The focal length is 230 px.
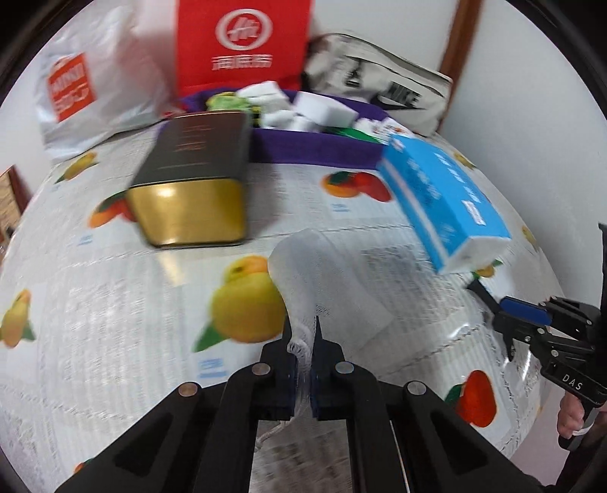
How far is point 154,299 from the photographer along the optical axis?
13.4 cm

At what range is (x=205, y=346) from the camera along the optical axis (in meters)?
0.123

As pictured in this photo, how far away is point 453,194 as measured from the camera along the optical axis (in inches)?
6.50

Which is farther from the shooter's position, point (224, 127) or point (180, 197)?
point (224, 127)

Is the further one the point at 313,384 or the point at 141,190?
the point at 141,190

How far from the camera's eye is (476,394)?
12.1 cm

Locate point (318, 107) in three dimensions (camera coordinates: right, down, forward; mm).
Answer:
(23, -188, 236)

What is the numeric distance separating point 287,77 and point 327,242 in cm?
35.7

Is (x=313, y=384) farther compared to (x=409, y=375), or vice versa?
(x=409, y=375)

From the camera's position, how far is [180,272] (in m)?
0.149

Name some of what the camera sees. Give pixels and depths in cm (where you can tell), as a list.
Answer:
- white mesh cloth (315,273)
- fruit-print tablecloth (114,303): 12.5 cm

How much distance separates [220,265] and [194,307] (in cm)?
3.6

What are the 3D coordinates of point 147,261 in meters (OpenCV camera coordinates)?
(-0.115, -0.001, 0.148)

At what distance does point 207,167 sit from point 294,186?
111mm

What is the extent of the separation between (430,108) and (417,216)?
38.4cm

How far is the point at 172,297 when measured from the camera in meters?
0.137

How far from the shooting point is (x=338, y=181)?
23.8 cm

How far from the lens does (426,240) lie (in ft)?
0.638
